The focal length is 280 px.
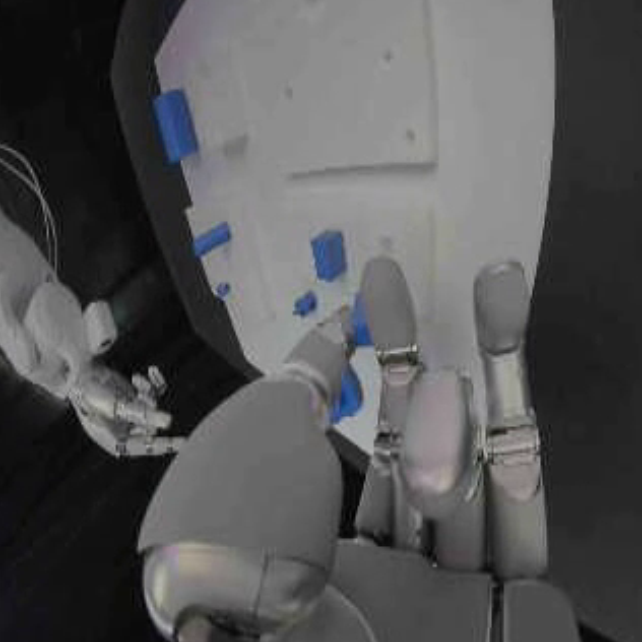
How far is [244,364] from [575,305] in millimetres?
482

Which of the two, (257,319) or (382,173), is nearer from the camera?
(382,173)

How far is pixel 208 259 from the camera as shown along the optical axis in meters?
0.334

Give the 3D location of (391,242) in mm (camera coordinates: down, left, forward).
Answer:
(-34, -36, 144)

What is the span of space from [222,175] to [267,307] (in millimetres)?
115

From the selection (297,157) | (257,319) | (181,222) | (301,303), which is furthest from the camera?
(181,222)

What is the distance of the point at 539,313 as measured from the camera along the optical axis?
4.36 inches

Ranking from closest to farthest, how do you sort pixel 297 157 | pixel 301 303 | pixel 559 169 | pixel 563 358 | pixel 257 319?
1. pixel 559 169
2. pixel 563 358
3. pixel 297 157
4. pixel 301 303
5. pixel 257 319

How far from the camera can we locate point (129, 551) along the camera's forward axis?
2.090ft

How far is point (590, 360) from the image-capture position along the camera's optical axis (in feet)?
0.309

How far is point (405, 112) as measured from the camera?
0.368 ft

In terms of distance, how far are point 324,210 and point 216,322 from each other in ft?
1.282

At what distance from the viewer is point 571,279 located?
0.093 metres

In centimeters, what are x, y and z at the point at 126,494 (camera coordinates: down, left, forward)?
(46.8, 72.8, 78.5)

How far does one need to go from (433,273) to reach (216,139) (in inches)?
7.05

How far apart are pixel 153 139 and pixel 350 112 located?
0.413m

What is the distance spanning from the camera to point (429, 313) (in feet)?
0.469

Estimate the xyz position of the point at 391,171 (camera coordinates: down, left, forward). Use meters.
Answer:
(-0.064, -0.035, 0.136)

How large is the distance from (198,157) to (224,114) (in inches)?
4.37

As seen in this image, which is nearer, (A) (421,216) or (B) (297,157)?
(A) (421,216)

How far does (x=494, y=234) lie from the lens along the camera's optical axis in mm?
112

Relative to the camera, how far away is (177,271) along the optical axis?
567 millimetres

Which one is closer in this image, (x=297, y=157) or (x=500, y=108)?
(x=500, y=108)
